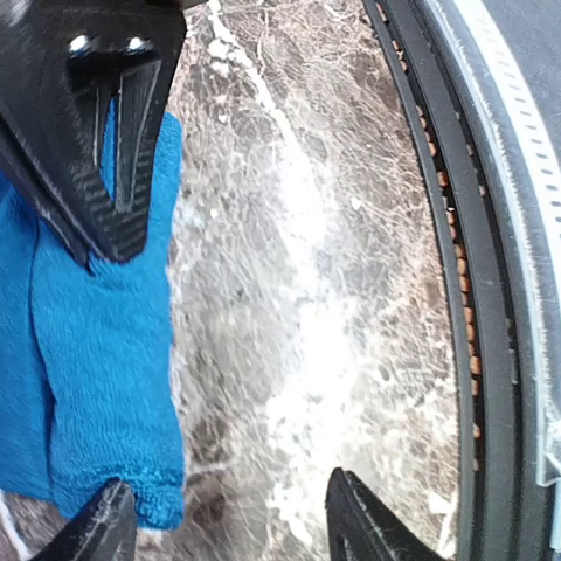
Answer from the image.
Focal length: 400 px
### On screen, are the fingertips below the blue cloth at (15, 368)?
yes

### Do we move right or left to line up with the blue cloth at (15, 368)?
left

